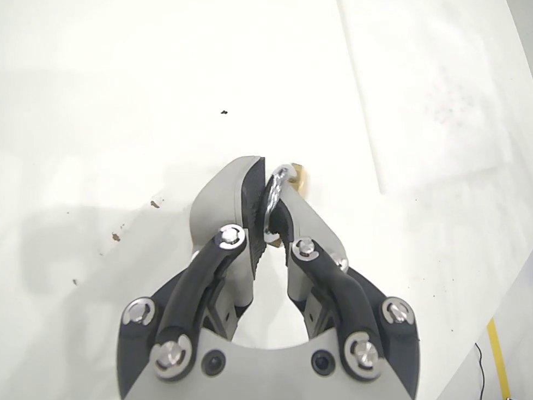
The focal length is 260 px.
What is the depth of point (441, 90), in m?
0.297
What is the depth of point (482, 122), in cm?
34.2
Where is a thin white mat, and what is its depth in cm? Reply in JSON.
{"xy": [416, 85], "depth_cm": 27.3}
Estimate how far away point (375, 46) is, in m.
0.248
